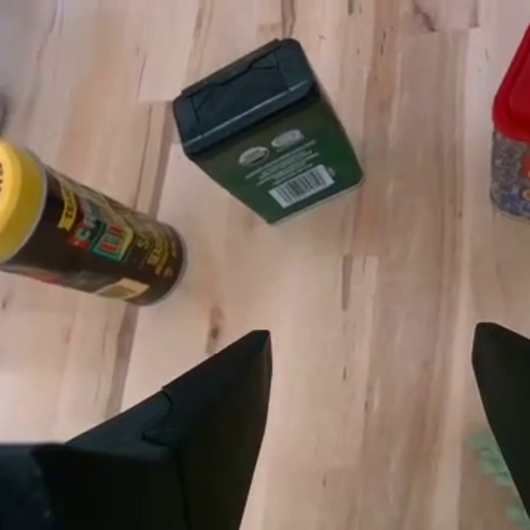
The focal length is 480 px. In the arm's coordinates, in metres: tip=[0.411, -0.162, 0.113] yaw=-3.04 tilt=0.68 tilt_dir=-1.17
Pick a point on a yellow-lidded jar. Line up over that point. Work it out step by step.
Yellow-lidded jar: pixel (15, 220)
Spot straight below the gripper: (411, 384)
Gap right in the picture ≈ -0.131 m
Gap up in the picture ≈ 0.054 m
Picture right, in the arm's axes = (cos(yaw), sin(yaw)) = (cos(-3.04), sin(-3.04)) = (-0.995, -0.101)
Picture up, in the arm's axes = (-sin(yaw), cos(yaw)) = (0.101, -0.995)
Move = gap right · picture right + gap up · picture up = -0.131 · (-0.995, -0.101) + 0.054 · (0.101, -0.995) = (0.136, -0.040) m
Target = tip + move = (0.411, -0.162) + (0.136, -0.040) = (0.547, -0.202) m
Distance to move = √(0.136² + (-0.040)²) = 0.142 m
Lined up before moving (within 0.02 m)? 0.142 ≥ 0.02, so no
